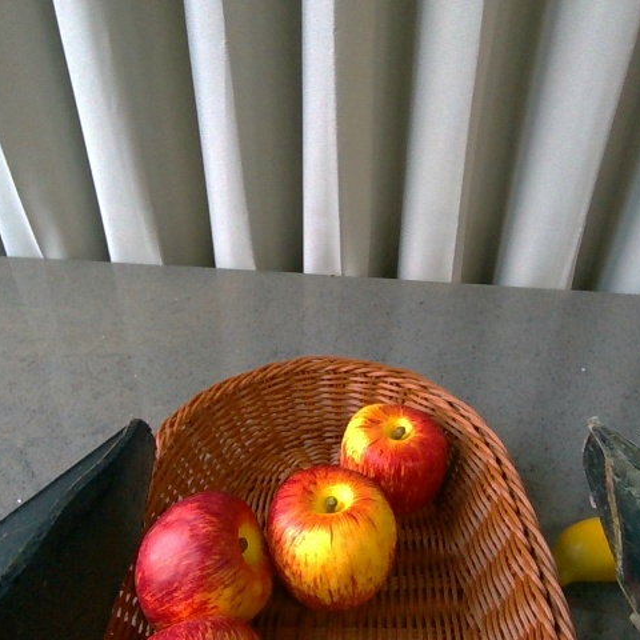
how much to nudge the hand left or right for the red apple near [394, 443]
1.6 in to the right.
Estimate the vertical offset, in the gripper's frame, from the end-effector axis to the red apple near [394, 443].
6.4 in down.
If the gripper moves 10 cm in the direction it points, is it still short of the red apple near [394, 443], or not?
Yes.
